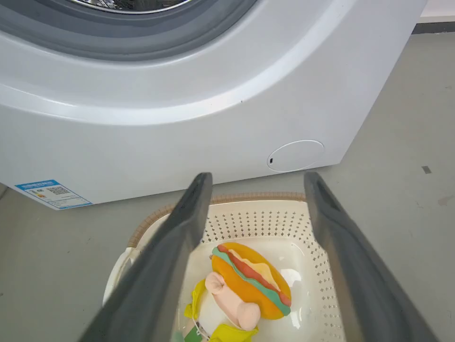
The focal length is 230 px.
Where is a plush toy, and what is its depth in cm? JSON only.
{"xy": [240, 296], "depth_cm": 33.4}
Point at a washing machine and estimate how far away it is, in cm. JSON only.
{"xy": [129, 94], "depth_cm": 29.0}
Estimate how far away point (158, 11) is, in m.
0.281
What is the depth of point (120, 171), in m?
0.386
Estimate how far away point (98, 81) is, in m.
0.269
